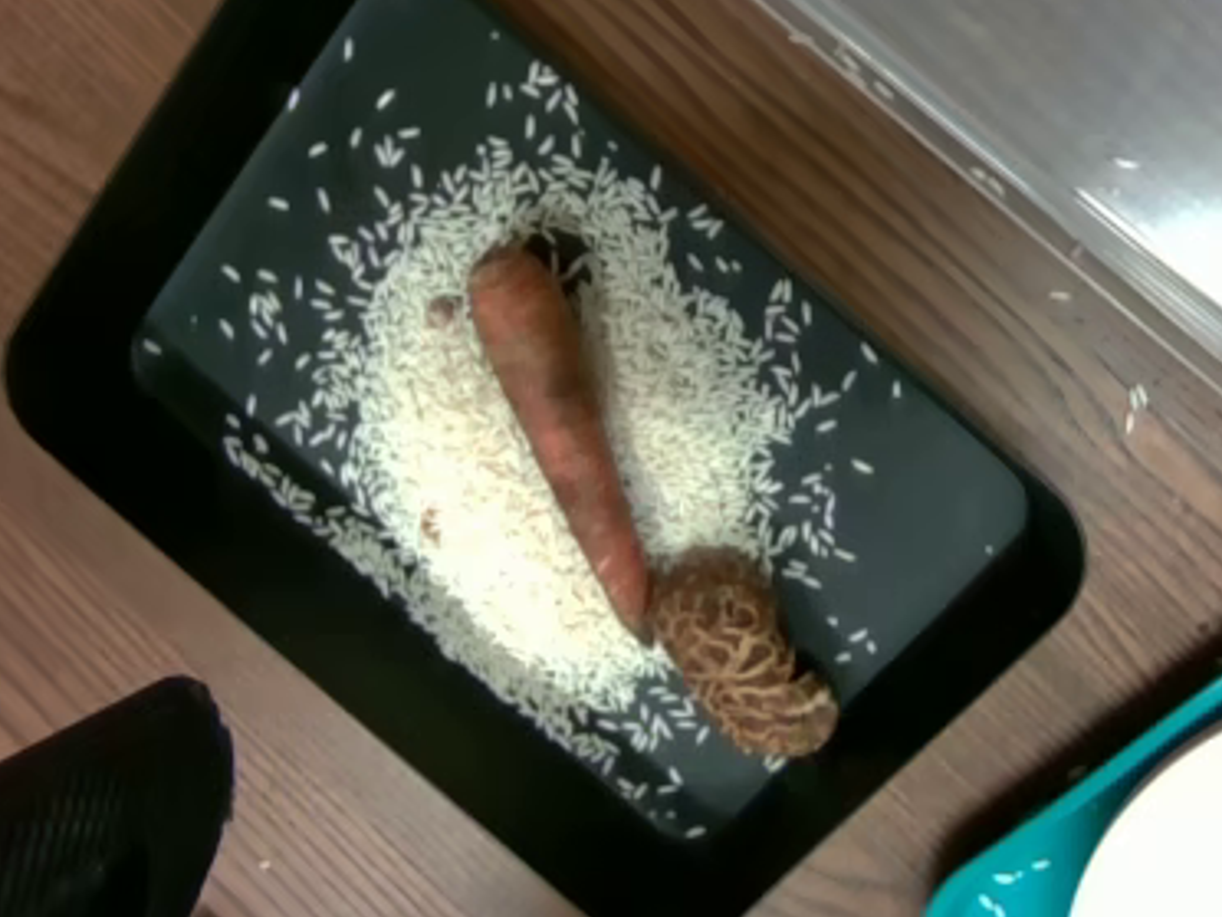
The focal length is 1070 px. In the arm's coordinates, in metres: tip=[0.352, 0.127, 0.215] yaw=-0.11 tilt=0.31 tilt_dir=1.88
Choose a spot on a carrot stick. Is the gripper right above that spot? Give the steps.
Carrot stick: at (514, 290)
Going straight down, the gripper lands at: (836, 352)
Gap right in the picture ≈ -0.088 m
Gap up in the picture ≈ 0.017 m
Picture right, in the arm's axes = (cos(yaw), sin(yaw)) = (cos(-0.11), sin(-0.11)) = (0.994, -0.110)
Picture up, in the arm's axes = (-sin(yaw), cos(yaw)) = (0.110, 0.994)
Move = gap right × picture right + gap up × picture up = -0.088 × (0.994, -0.110) + 0.017 × (0.110, 0.994) = (-0.086, 0.027) m
New position = tip + move = (0.352, 0.127) + (-0.086, 0.027) = (0.266, 0.154) m
Distance to move = √((-0.086)² + 0.027²) = 0.090 m
Lined up (within 0.02 m)? 0.090 ≥ 0.02, so no
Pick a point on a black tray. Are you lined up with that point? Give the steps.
Black tray: at (133, 389)
Going straight down, the gripper lands at: (836, 352)
Gap right in the picture ≈ -0.228 m
Gap up in the picture ≈ -0.020 m
Picture right, in the arm's axes = (cos(yaw), sin(yaw)) = (cos(-0.11), sin(-0.11)) = (0.994, -0.110)
Picture up, in the arm's axes = (-sin(yaw), cos(yaw)) = (0.110, 0.994)
Move = gap right × picture right + gap up × picture up = -0.228 × (0.994, -0.110) + (-0.020) × (0.110, 0.994) = (-0.229, 0.005) m
New position = tip + move = (0.352, 0.127) + (-0.229, 0.005) = (0.123, 0.132) m
Distance to move = √((-0.229)² + 0.005²) = 0.229 m
Lined up (within 0.02 m)? 0.229 ≥ 0.02, so no
